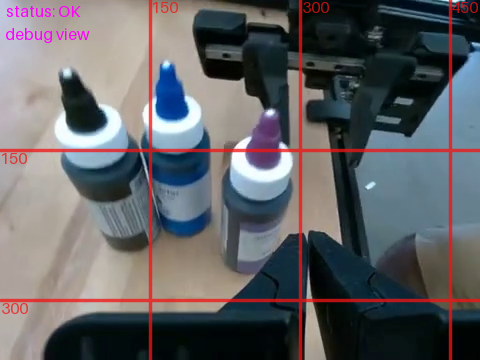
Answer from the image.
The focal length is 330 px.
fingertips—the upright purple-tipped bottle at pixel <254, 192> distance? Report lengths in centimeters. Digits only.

3.8

